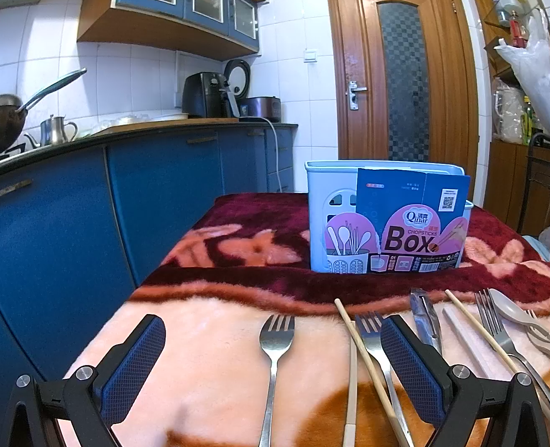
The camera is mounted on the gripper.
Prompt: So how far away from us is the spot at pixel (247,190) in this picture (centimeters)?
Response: 114.5 centimeters or so.

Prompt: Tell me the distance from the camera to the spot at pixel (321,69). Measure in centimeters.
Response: Maybe 135.7 centimeters.

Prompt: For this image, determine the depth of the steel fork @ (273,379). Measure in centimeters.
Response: Maybe 13.7 centimeters.

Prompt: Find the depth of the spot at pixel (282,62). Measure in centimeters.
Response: It's 142.8 centimeters away.

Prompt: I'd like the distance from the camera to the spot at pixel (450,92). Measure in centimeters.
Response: 107.9 centimeters, roughly.

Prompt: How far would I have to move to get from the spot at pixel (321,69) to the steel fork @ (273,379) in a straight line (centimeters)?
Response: I get 162.6 centimeters.

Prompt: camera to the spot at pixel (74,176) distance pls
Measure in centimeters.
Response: Close to 43.9 centimeters.

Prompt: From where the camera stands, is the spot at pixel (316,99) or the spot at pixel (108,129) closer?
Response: It's the spot at pixel (108,129).

